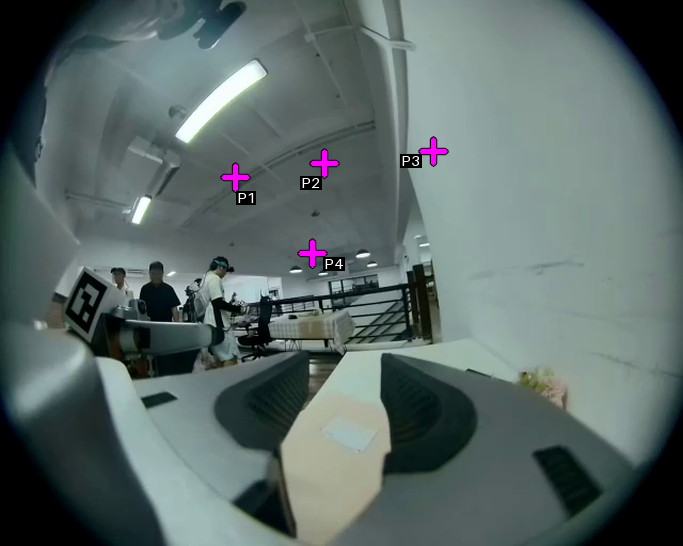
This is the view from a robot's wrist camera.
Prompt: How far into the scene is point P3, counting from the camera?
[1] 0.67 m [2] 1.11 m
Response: 1

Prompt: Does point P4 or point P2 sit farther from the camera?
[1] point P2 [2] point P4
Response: 2

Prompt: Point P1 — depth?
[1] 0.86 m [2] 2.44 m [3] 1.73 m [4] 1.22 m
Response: 2

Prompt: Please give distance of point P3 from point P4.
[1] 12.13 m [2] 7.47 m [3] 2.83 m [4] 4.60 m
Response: 4

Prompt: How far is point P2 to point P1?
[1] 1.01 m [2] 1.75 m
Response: 2

